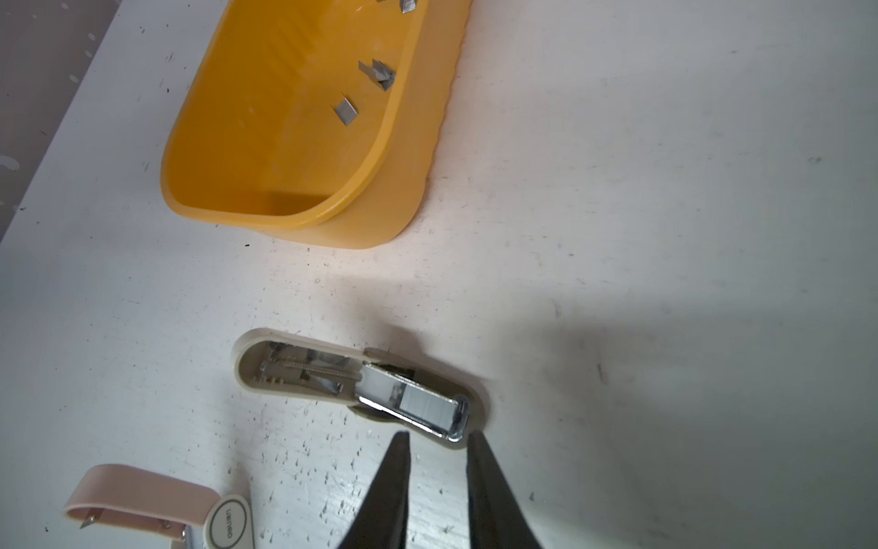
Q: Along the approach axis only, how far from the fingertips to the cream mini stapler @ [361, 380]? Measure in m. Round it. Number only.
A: 0.05
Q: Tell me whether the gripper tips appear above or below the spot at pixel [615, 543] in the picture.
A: Above.
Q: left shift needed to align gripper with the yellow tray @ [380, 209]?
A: Yes.
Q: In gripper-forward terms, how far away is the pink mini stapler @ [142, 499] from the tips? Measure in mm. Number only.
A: 21
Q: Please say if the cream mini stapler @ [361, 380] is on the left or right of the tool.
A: left
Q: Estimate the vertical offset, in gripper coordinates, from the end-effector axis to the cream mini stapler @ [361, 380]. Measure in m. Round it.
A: 0.03 down
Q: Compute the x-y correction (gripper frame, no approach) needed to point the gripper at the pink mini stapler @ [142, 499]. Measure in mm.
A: 134 left, 64 down
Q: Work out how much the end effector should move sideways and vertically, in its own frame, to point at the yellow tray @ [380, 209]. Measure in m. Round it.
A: 0.03 left, 0.04 up
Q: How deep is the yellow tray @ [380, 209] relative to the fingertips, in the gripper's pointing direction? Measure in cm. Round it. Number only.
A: 9
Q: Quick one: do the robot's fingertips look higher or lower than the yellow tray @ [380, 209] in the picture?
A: Lower.
